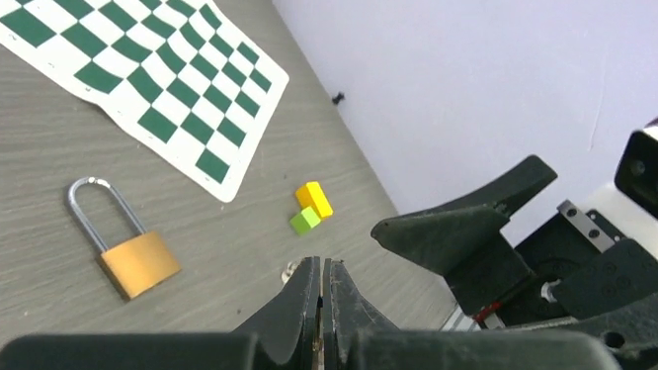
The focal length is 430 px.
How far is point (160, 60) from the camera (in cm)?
52.0
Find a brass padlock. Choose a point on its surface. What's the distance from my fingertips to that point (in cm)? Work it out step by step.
Where the fingertips would meet: at (317, 271), depth ≈ 14.9 cm
Brass padlock: at (139, 262), depth ≈ 36.4 cm
Forward = object depth - fingertip depth = 36.4 - 14.9 = 21.5 cm
Right of the fingertips ≈ -15.7 cm
Down from the fingertips ≈ 1.9 cm
Total distance = sqrt(forward^2 + right^2 + down^2) = sqrt(21.5^2 + (-15.7)^2 + 1.9^2) = 26.7 cm
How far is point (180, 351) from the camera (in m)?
0.034
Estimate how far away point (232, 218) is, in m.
0.485
